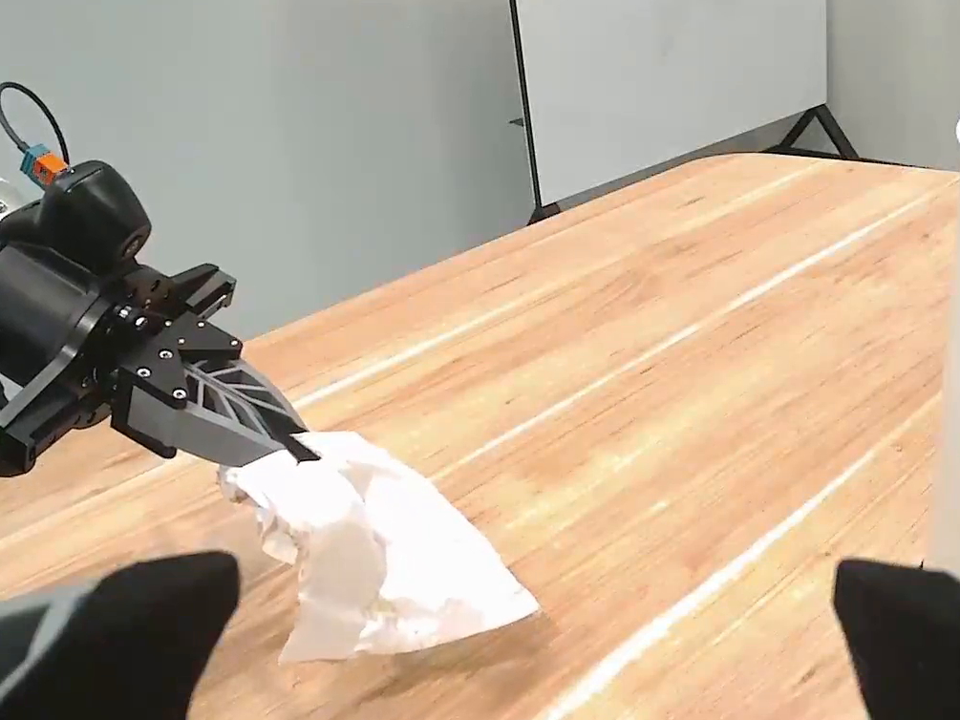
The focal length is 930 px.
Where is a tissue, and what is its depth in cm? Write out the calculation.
Position in the image: (395, 558)
Edges: (340, 430), (416, 651)
Apparent size = sqrt((416 - 340)^2 + (651 - 430)^2) = 234 px
Physical size: about 10.4 cm
Depth = focal length * physical size / apparent size = 930 * 10.4 / 234 = 41.3 cm
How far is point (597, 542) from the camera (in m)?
0.510
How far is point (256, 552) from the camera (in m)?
0.540
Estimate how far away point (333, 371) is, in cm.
74.6
